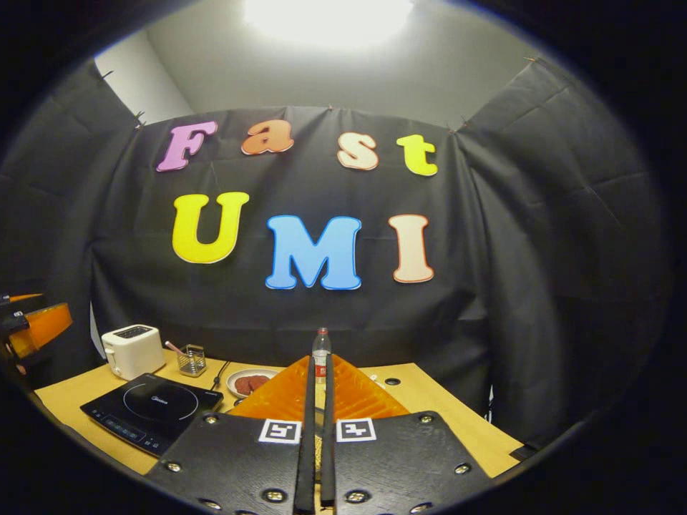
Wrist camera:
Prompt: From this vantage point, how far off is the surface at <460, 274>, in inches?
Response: about 33.7 inches

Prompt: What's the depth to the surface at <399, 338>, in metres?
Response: about 0.812 metres

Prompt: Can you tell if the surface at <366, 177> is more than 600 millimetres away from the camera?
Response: yes

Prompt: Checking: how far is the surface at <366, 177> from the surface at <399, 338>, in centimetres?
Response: about 74.6 centimetres

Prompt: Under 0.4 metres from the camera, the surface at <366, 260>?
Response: no

